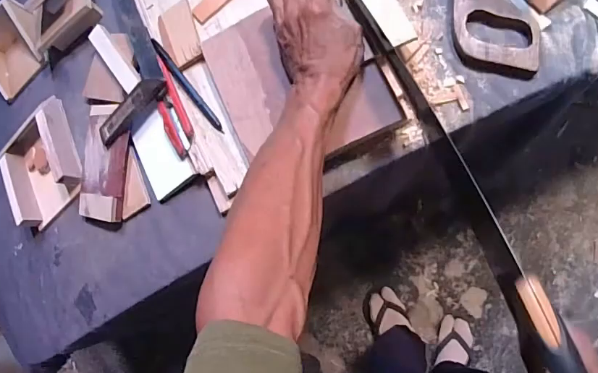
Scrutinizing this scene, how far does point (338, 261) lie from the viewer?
1262 mm

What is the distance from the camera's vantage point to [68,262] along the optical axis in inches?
22.30

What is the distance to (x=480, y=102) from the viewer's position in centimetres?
45.3

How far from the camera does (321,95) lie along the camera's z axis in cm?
38.1

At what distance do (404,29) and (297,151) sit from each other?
0.19 metres

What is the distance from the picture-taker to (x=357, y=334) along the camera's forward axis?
122.6 cm

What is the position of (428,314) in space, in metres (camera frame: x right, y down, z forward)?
(0.358, 0.361, 1.180)

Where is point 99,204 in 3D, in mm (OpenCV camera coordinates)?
(-255, 17, 523)

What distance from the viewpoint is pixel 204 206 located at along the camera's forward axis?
51.1cm

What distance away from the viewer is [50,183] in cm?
57.3

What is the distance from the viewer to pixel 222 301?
0.26m

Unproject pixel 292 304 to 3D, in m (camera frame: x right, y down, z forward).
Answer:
(-0.005, 0.075, 0.280)

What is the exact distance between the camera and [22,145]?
580 mm
